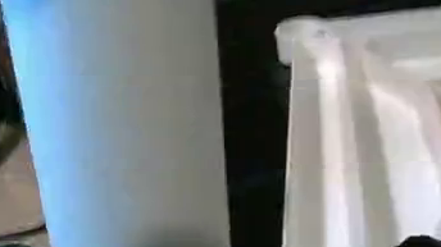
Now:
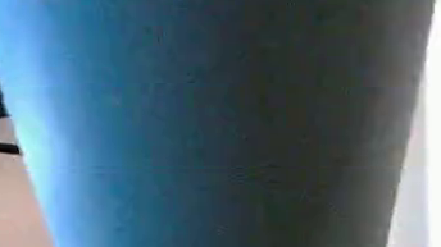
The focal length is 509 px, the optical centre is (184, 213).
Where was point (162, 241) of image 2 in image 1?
out of view
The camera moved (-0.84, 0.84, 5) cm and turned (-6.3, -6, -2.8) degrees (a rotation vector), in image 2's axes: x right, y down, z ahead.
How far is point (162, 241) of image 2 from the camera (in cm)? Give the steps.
Match in image 1: out of view, so can't triangulate
Depth ≈ 5.0 cm
